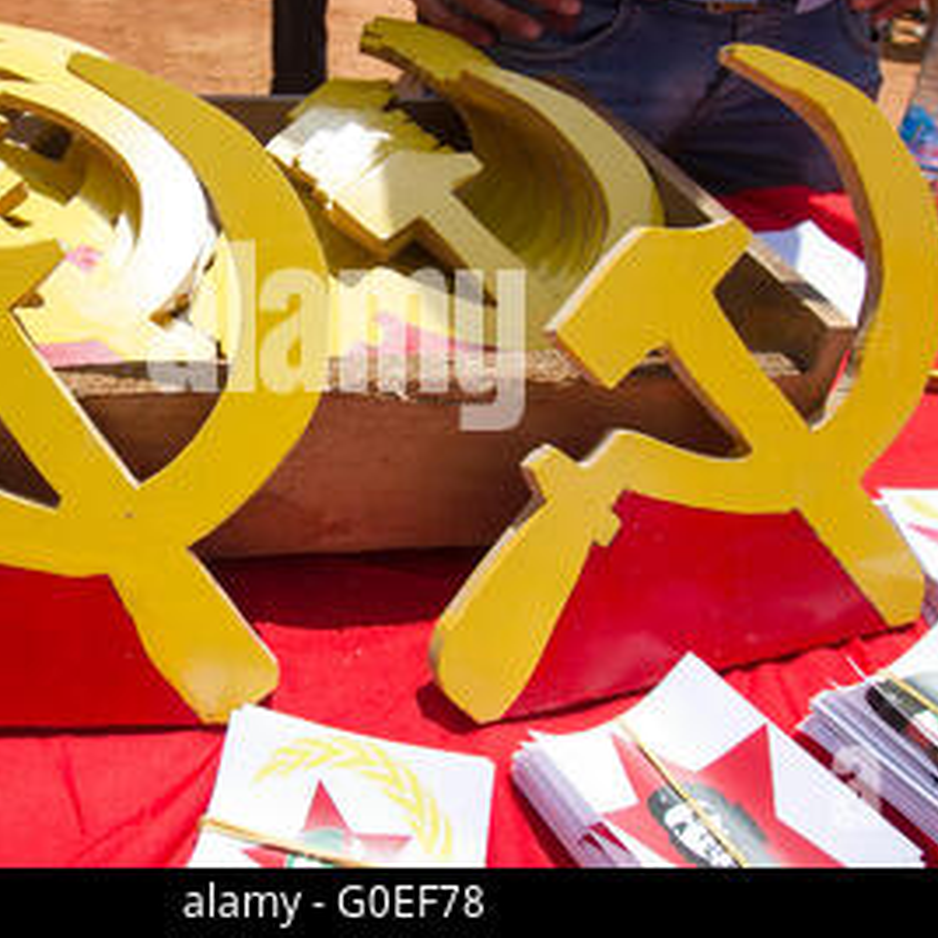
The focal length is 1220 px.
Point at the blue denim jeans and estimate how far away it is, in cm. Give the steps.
Position in the image: (694, 82)
Edges: (495, 47), (873, 96)
Size in the image = sqrt((873 - 495)**2 + (96 - 47)**2) = 381 px
Actual size ~ 40.8 cm
Distance = focal length * actual size / size in the image = 1220 * 40.8 / 381 = 130.6 cm
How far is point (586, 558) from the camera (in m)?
0.869
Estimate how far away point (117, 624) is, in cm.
84.6
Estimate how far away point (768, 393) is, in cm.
90.7
